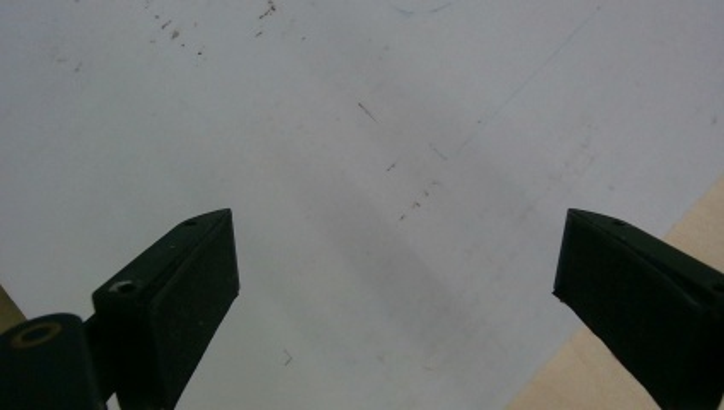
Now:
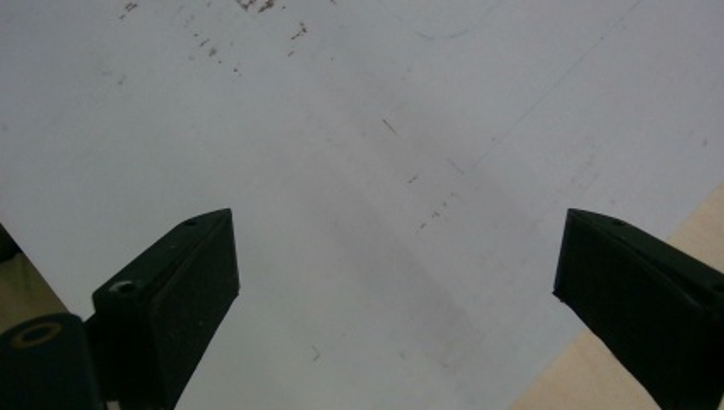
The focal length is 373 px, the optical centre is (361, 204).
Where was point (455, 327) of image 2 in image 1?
[438, 327]
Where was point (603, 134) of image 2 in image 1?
[600, 113]
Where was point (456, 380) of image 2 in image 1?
[440, 384]
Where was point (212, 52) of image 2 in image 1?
[174, 34]
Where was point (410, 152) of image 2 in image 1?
[388, 138]
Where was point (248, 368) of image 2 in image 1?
[215, 374]
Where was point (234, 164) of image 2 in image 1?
[199, 155]
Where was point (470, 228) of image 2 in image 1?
[454, 218]
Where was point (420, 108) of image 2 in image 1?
[399, 89]
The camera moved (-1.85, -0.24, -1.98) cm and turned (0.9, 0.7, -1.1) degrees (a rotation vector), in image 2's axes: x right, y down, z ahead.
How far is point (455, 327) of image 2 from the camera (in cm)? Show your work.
Match in image 1: (438, 327)
Lens distortion: small
Without the rotation = (438, 327) rotated by (-0.9, -0.7, 1.1) degrees = (431, 335)
Shift in x = 431 - 455 = -24 px
Pixels from centre = 431 - 361 = 70 px
Depth = (focal length × move right - pixels from centre × move ahead) / shift = (373 × (-1.85) - 70 × (-1.98)) / (-24) = (-690.05 - (-138.6)) / (-24) = -551.45 / (-24) = 23.0 cm
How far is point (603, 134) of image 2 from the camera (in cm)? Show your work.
Match in image 1: (600, 113)
Lens distortion: small
Without the rotation = (600, 113) rotated by (-0.9, -0.7, 1.1) degrees = (594, 124)
Shift in y = 124 - 134 = -10 px
Pixels from centre = 124 - 204 = -80 px
Depth = (focal length × move down - pixels from centre × move ahead) / shift = (373 × (-0.24) - (-80) × (-1.98)) / (-10) = (-89.52 - 158.4) / (-10) = -247.92 / (-10) = 24.8 cm
